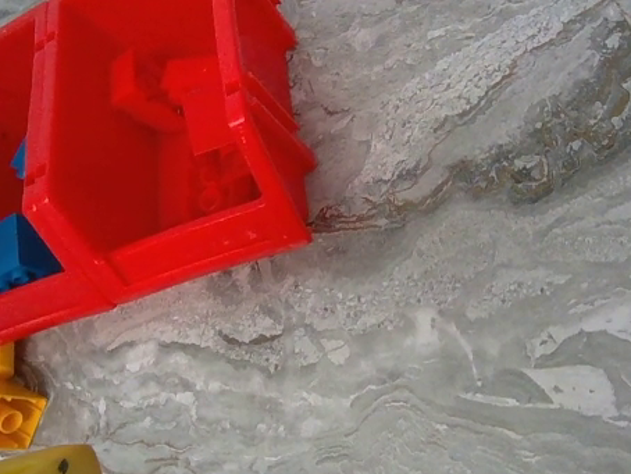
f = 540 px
Is pixel (0,453) or pixel (374,263) the nearer one?
Answer:
pixel (374,263)
what depth is pixel (469,237) at
Answer:
252 millimeters
Give the depth of pixel (3,203) relative to the camera.
Answer:
402 millimeters
